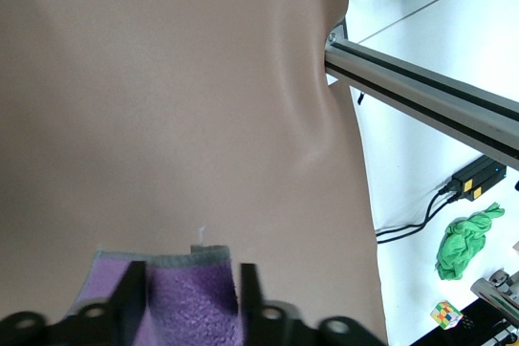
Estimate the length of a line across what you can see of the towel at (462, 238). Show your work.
Real size ≈ 20.3 cm
Endpoints: (438, 274), (482, 212)
Apparent size = √((482 − 438)² + (274 − 212)²) = 76 px
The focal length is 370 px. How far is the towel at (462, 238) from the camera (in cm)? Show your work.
Depth = focal length × real size ÷ apparent size = 370 × 20.3 ÷ 76 = 98.8 cm
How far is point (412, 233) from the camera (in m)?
0.871
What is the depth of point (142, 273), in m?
0.152
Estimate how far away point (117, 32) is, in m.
0.403
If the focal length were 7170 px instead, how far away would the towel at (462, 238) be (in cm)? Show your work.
Depth = focal length × real size ÷ apparent size = 7170 × 20.3 ÷ 76 = 1915.1 cm
